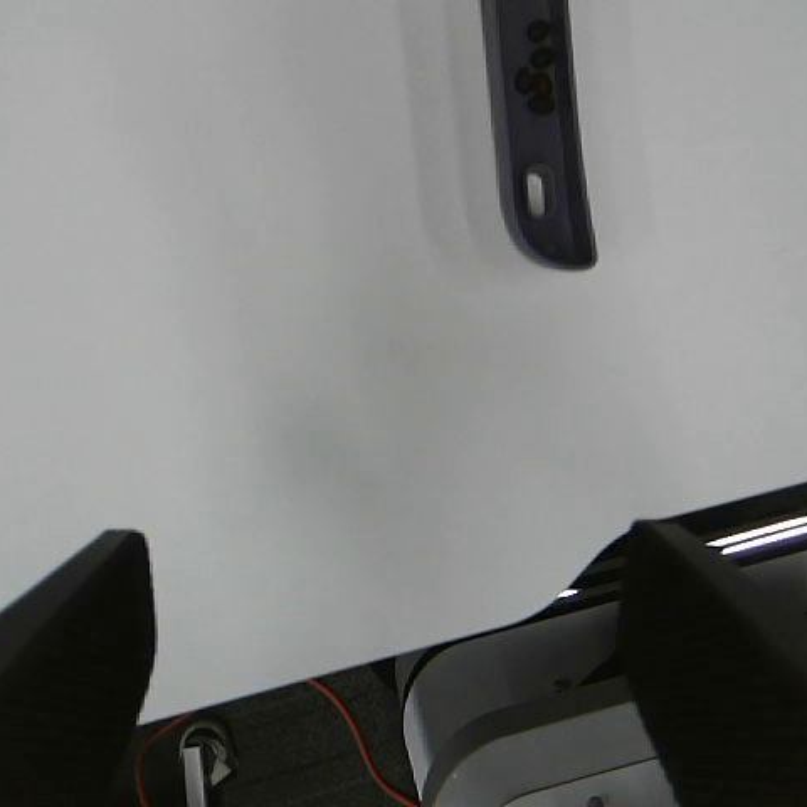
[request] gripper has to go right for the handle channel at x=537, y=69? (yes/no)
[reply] yes
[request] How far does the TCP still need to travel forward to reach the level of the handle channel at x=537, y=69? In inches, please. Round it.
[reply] approx. 9 inches
